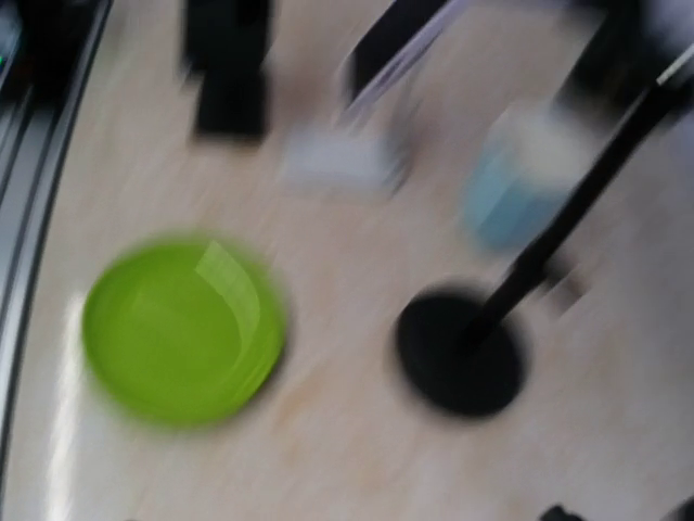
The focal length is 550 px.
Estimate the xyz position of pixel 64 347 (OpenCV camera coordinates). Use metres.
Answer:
(-0.206, 0.064, 0.383)

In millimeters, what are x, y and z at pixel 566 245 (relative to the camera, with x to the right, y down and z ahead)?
(215, -14, 507)

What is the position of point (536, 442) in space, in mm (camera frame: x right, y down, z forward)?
(151, 140, 404)

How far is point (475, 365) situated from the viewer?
0.41 meters

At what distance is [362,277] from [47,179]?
29.0 centimetres

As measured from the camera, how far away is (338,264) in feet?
1.50

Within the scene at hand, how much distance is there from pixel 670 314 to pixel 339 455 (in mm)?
348

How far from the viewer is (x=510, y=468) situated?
0.39m

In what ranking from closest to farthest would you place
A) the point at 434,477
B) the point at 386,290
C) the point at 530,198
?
the point at 434,477 < the point at 530,198 < the point at 386,290

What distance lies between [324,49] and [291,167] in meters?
0.18

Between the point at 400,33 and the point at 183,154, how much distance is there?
8.85 inches

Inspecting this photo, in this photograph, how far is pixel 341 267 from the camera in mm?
455

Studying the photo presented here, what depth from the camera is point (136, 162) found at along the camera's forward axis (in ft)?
1.56

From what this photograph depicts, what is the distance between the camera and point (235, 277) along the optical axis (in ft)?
1.41

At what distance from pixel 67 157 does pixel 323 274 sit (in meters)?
0.26

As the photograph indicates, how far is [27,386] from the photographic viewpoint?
36.3 centimetres

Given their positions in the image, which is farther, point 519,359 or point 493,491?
point 519,359

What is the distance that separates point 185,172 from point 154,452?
243 millimetres

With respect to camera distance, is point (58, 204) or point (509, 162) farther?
point (58, 204)

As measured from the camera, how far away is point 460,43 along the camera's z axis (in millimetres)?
642

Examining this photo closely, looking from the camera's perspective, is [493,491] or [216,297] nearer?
[493,491]

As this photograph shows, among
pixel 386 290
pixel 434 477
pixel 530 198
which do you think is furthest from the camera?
pixel 386 290

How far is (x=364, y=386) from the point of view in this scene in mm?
406
